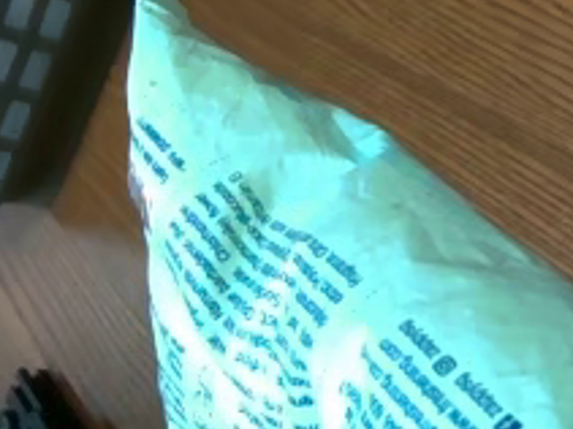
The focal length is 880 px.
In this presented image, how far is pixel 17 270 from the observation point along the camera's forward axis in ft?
2.320

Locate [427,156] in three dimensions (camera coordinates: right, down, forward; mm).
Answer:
(67, -27, 407)

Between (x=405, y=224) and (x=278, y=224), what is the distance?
0.054 feet

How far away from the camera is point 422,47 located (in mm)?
424

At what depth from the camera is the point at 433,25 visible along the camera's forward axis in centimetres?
42.0

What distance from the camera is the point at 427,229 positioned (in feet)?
0.320

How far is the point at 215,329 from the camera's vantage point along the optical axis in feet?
0.369

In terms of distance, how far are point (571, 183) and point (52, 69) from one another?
0.393m

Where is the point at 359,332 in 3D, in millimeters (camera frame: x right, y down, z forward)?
(8, 12, 90)

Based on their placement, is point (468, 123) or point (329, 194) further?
point (468, 123)

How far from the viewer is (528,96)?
368 mm

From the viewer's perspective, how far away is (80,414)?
1.970 feet

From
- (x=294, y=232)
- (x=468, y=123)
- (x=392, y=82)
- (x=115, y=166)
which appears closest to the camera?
(x=294, y=232)

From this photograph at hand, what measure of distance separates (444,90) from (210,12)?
0.213m

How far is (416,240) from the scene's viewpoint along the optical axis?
9.6 centimetres

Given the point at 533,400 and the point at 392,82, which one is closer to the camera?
the point at 533,400

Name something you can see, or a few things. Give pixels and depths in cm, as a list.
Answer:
- packet [395,414]: 8.2 cm

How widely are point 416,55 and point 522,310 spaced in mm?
353
